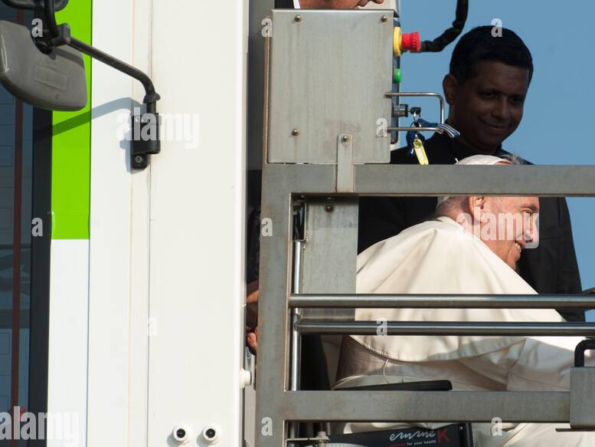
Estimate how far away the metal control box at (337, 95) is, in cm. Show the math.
Edges: (329, 10), (329, 163)
Actual span ≈ 26.3 cm
Span in the image = 163 - 10 = 153 px
Focal length ≈ 2600 px
Depth = focal length × actual span / span in the image = 2600 × 26.3 / 153 = 446.9 cm
